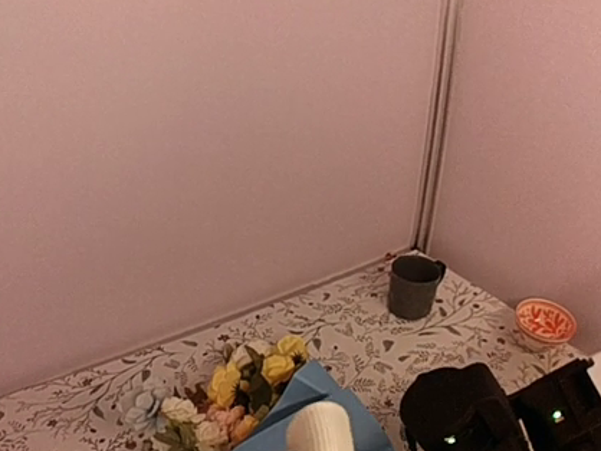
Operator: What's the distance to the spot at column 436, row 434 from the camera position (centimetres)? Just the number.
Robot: 29.4
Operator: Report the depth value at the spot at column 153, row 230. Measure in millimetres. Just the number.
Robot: 710
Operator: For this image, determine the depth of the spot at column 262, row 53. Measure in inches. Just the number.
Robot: 27.7
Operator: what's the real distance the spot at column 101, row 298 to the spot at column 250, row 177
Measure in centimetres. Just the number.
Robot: 30.2
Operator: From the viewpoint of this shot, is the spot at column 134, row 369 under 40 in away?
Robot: Yep
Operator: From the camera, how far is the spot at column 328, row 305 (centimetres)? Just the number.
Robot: 88.8
